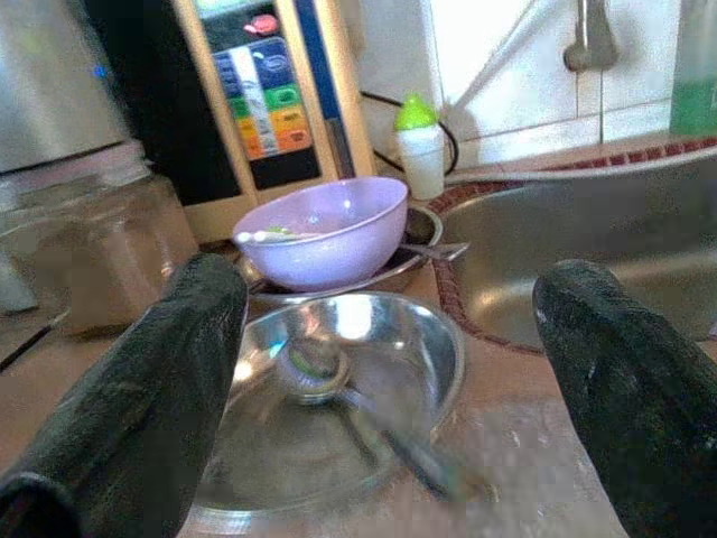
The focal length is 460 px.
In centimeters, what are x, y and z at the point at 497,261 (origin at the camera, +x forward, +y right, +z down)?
(53.8, 16.1, -0.9)

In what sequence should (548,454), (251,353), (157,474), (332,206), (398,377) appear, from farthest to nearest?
(332,206), (251,353), (398,377), (548,454), (157,474)

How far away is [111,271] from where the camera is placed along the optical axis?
13.90 inches

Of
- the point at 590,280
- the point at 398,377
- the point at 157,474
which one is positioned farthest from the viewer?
the point at 398,377

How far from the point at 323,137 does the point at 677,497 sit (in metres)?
0.412

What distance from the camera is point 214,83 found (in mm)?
415

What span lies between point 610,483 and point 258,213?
1.172ft

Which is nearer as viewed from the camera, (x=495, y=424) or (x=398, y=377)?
(x=495, y=424)

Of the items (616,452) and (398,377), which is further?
(398,377)

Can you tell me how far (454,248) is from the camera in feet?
0.956

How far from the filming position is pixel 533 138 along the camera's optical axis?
0.574m

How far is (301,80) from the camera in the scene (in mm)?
411

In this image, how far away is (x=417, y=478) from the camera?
0.193m

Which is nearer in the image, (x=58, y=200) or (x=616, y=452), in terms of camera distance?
(x=616, y=452)

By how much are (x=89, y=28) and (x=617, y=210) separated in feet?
1.865

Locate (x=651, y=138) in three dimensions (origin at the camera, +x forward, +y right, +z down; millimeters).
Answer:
(540, 348, -158)

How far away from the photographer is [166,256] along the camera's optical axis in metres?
0.387

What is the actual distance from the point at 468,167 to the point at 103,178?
425 mm

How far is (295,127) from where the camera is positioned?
1.407ft

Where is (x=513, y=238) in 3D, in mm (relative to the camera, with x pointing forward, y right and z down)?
(533, 179, -37)

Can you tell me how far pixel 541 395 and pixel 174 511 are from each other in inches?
7.59

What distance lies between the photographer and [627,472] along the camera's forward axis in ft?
0.227

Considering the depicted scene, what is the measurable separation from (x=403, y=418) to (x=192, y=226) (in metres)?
0.349
